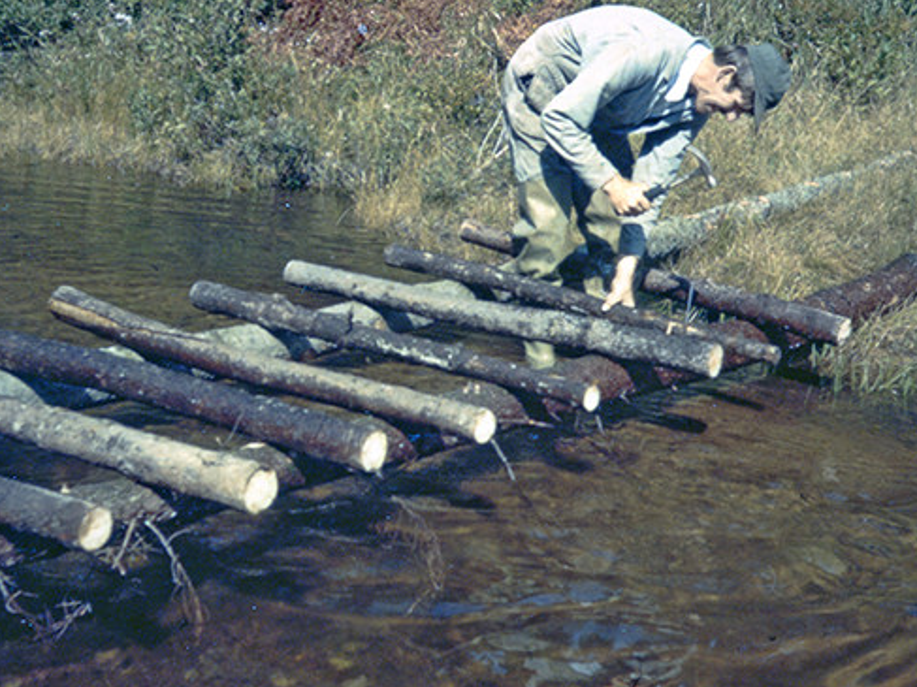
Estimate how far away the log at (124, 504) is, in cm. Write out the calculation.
Edges: (61, 490), (175, 514)
Physical size ≈ 31.1 cm
Size in pixels = √((175 − 61)² + (514 − 490)²) = 116 px
Focal length ≈ 980 px
Depth = focal length × physical size ÷ size in pixels = 980 × 31.1 ÷ 116 = 262.7 cm
